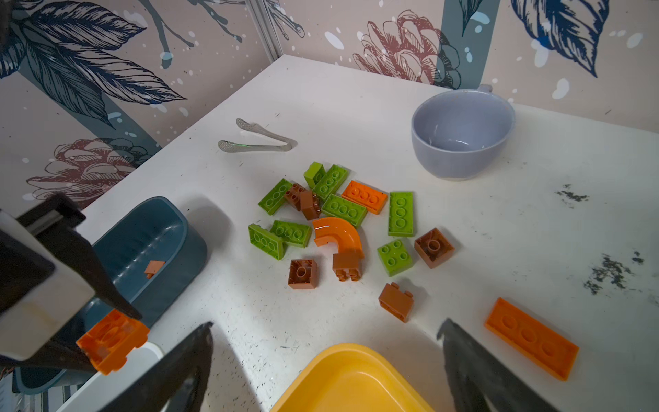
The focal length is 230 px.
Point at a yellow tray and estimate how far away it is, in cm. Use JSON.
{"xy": [352, 374], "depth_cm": 24.0}
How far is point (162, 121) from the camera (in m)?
0.657
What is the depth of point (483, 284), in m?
0.258
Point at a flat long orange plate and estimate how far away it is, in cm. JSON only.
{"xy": [531, 339], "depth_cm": 21.5}
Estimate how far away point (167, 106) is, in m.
0.650
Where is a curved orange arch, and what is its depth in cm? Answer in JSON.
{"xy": [339, 234], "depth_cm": 32.9}
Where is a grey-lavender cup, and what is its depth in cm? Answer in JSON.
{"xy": [461, 131], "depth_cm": 34.8}
